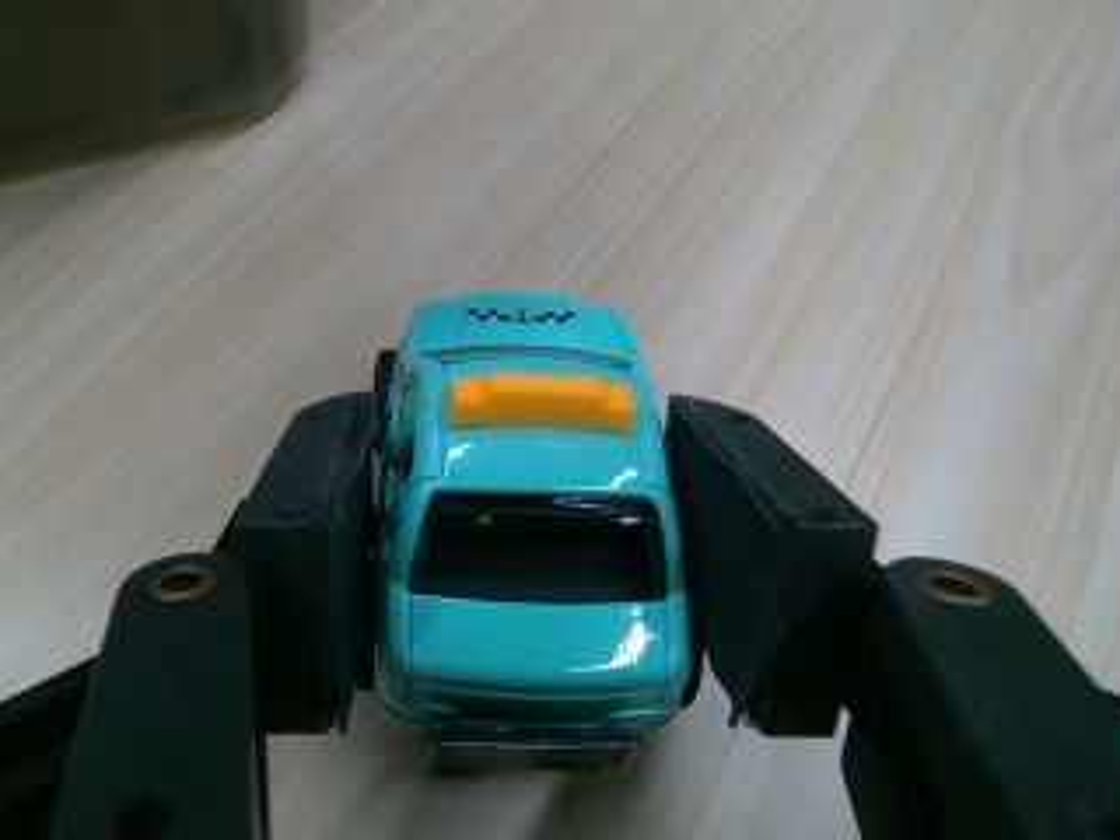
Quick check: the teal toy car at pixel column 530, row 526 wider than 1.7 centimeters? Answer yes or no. yes
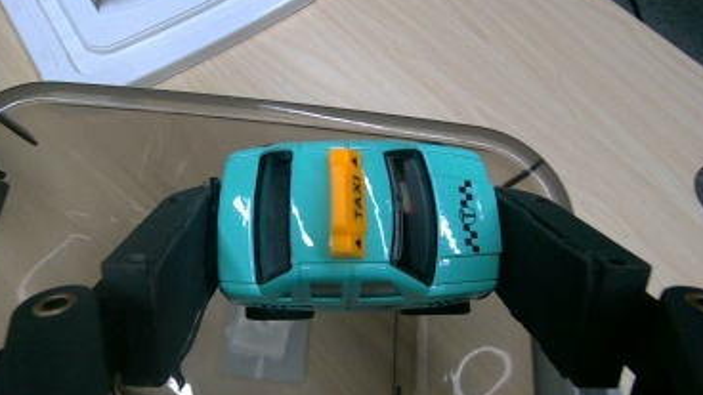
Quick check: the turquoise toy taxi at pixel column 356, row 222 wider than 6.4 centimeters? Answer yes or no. no
